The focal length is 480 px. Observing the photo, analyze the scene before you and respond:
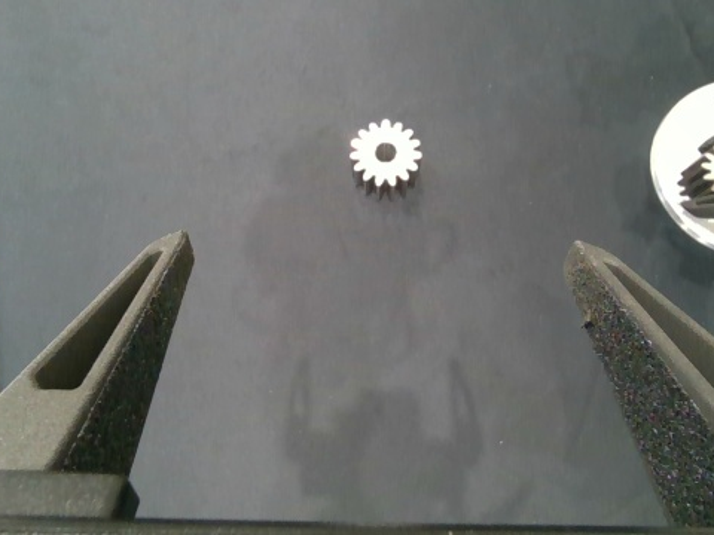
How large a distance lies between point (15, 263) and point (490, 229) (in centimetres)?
37.2

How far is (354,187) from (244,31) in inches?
6.75

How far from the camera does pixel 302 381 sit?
1.142ft

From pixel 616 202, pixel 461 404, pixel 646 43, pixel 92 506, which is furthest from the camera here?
pixel 646 43

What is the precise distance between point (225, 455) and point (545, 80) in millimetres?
378

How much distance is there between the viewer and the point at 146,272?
10.4 cm

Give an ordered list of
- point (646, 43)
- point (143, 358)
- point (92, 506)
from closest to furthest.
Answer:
point (92, 506) < point (143, 358) < point (646, 43)

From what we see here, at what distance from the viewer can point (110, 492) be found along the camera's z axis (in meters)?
0.061

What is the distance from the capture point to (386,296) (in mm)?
358

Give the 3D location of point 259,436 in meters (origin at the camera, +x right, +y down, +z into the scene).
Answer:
(-0.070, 0.120, 0.341)

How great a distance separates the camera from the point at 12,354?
0.356 meters

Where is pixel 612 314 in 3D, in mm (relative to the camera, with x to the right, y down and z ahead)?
(55, 10, 106)

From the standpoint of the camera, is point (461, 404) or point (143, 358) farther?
point (461, 404)

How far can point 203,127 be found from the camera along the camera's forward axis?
15.35 inches

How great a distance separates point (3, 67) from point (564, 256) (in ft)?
1.621

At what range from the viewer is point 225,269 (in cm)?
36.6

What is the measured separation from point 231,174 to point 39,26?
0.234 m

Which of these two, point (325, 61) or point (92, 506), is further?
point (325, 61)

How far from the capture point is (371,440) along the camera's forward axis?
339mm

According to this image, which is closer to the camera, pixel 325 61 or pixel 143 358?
pixel 143 358

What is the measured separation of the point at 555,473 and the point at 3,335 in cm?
41.8

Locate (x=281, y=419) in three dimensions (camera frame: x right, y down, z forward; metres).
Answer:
(-0.054, 0.109, 0.343)

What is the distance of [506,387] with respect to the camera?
0.344 m
